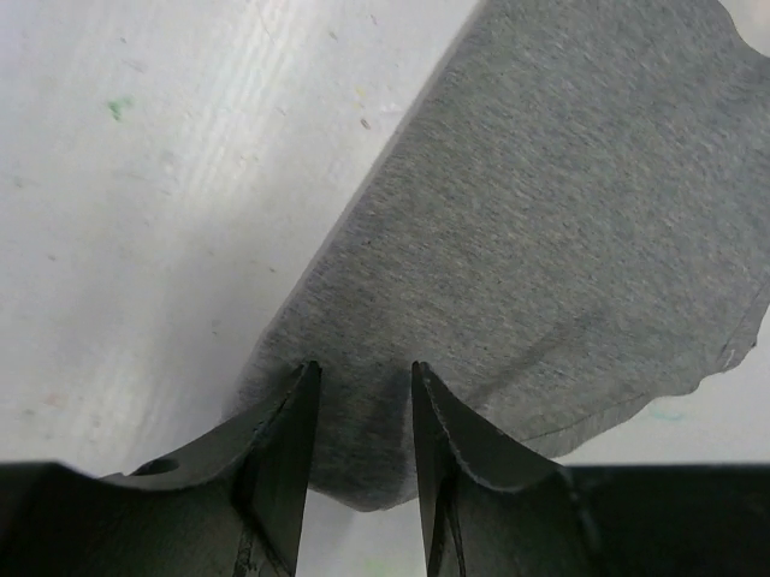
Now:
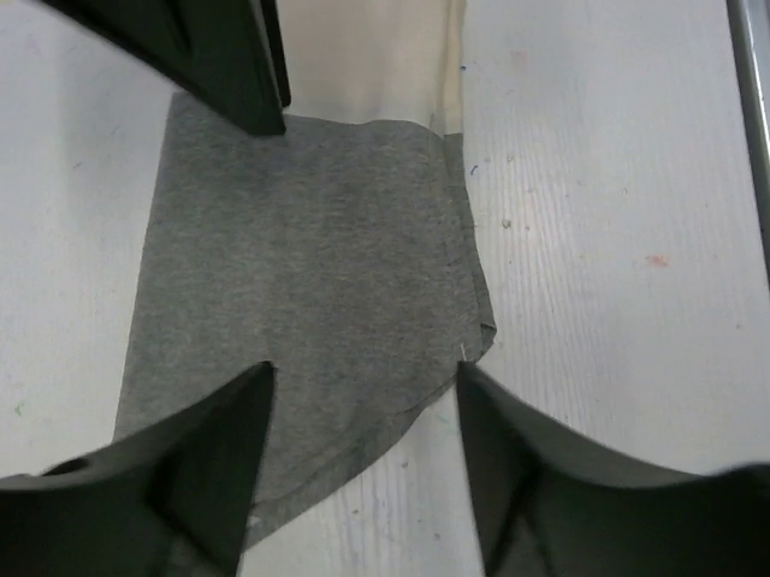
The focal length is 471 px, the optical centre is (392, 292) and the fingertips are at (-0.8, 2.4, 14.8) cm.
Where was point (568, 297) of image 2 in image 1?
out of view
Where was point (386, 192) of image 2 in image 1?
[758, 154]
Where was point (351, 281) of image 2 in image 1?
[675, 233]
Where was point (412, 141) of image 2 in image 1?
out of view
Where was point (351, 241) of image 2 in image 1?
[698, 186]
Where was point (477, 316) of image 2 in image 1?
[757, 329]
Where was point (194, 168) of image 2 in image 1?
out of view
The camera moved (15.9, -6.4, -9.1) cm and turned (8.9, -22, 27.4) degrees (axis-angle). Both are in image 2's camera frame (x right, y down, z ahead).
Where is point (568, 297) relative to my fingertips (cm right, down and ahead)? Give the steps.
Same point in image 1: out of view, so can't triangulate
Estimated depth ≈ 21.9 cm
Right of the camera = (x − centre x) × depth ÷ focal length = (568 − 392) × 21.9 ÷ 471 = 8.2 cm
Down from the camera = (y − centre y) × depth ÷ focal length = (297 − 292) × 21.9 ÷ 471 = 0.2 cm
From the fingertips = (right, down, depth) − fingertips = (8.2, 0.2, 21.9) − (-0.8, 2.4, 14.8) = (9.0, -2.2, 7.1) cm
Would closing now pinch that exact spot? no
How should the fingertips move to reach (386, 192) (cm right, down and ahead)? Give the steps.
Same point in image 1: (758, 154)
Lens distortion: small
Corrected for the turn = (758, 154) rotated by (-8.9, 22, -27.4) degrees = (974, -74)
Parallax in x = 974 − 386 = 588 px
Pixels from centre = 974 − 392 = 582 px
Depth = (focal length × move right − pixels from centre × move ahead) ÷ parallax = (471 × 15.9 − 582 × (-9.1)) ÷ 588 = (7488.9 − (-5296.2)) ÷ 588 = 12785.1 ÷ 588 = 21.7 cm
Right of the camera = (x − centre x) × depth ÷ focal length = (386 − 392) × 21.7 ÷ 471 = -0.3 cm
Down from the camera = (y − centre y) × depth ÷ focal length = (192 − 292) × 21.7 ÷ 471 = -4.6 cm
From the fingertips = (right, down, depth) − fingertips = (-0.3, -4.6, 21.7) − (-0.8, 2.4, 14.8) = (0.5, -7.0, 6.9) cm
Would closing now pinch that exact spot? no
